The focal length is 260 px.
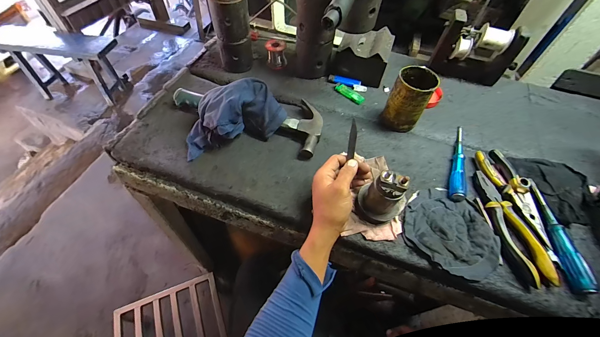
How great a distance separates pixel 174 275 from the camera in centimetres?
119.3

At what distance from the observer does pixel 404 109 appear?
527 millimetres

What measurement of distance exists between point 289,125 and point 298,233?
0.739ft

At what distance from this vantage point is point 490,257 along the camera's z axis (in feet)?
1.350

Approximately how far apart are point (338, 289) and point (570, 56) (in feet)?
3.039

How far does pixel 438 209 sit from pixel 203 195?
0.435 metres

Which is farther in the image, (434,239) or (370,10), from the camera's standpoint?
(370,10)

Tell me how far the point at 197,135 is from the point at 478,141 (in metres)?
0.604

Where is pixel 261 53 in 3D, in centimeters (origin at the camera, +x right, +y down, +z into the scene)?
(-10.6, -32.1, 72.0)

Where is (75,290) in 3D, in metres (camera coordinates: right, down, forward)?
(-0.990, 0.540, 1.145)

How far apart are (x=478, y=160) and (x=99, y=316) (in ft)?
4.840

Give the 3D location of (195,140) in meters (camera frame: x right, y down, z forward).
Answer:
(-0.216, -0.058, 0.538)

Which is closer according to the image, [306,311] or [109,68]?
[306,311]

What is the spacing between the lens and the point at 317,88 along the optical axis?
2.135ft

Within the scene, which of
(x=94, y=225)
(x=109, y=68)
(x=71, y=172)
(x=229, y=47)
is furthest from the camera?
(x=109, y=68)

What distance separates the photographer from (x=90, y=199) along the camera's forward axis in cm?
145.3

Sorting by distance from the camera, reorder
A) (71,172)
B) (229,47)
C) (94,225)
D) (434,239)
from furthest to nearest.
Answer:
(71,172) > (94,225) > (229,47) > (434,239)

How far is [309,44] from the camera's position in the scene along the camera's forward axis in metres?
0.598

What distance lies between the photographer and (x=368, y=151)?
1.779 ft

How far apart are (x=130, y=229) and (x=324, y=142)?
1246 millimetres

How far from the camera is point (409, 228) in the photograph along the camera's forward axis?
44.1 cm

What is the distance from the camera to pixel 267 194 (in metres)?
0.481

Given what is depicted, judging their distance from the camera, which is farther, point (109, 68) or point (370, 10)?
point (109, 68)
